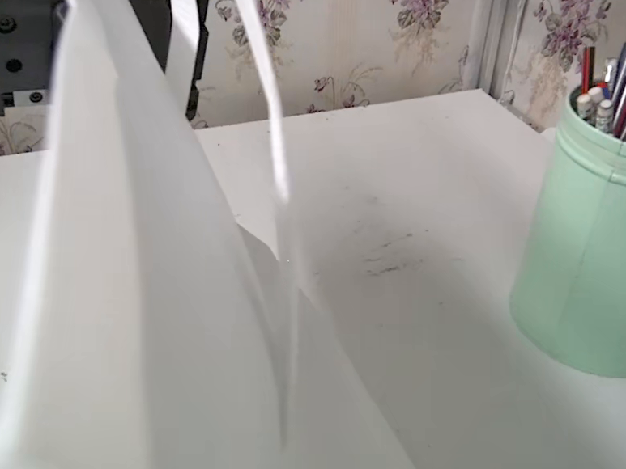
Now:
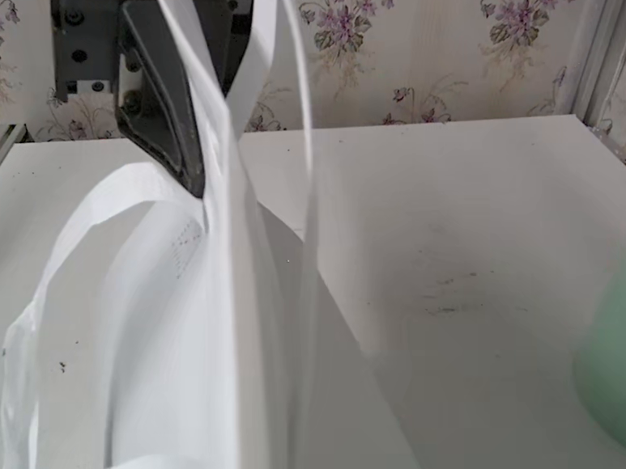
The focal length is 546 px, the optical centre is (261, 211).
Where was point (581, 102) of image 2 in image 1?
[485, 77]
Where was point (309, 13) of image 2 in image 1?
[225, 9]
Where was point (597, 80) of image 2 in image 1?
[496, 55]
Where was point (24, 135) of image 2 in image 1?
out of view
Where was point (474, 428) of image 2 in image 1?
[429, 370]
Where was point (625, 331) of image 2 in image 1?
[552, 254]
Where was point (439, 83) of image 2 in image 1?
[355, 70]
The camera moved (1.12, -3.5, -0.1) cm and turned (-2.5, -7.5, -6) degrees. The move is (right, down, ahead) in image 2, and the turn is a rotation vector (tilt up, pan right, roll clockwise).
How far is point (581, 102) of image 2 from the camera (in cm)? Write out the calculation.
Match in image 1: (485, 77)
Lens distortion: small, but non-square pixels can throw off triangulation
Depth: about 70.1 cm
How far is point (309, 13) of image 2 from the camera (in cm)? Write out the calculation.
Match in image 1: (225, 9)
Lens distortion: small, but non-square pixels can throw off triangulation
Depth: about 64.8 cm
